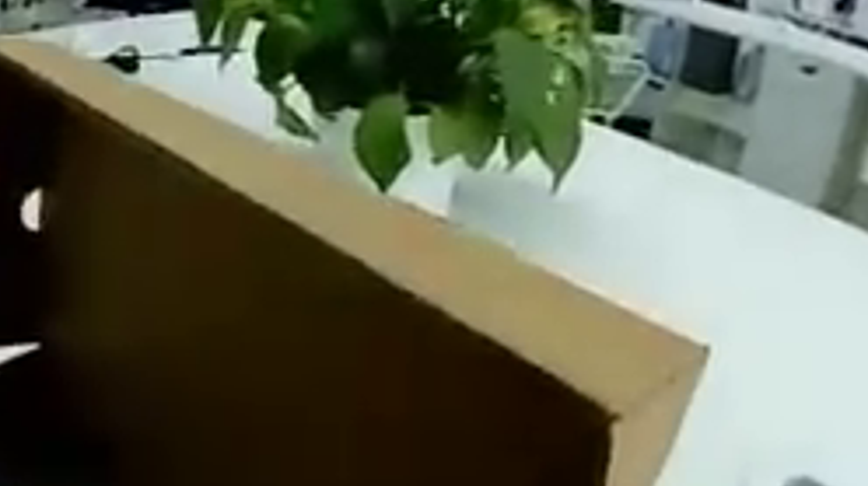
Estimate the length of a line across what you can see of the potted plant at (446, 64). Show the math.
Physical size ≈ 36.5 cm
Edge pixels: (196, 25), (597, 89)
Size in pixels = √((597 - 196)² + (89 - 25)²) = 406 px
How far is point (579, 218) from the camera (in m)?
0.795
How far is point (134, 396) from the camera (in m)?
0.272
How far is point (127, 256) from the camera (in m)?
0.250
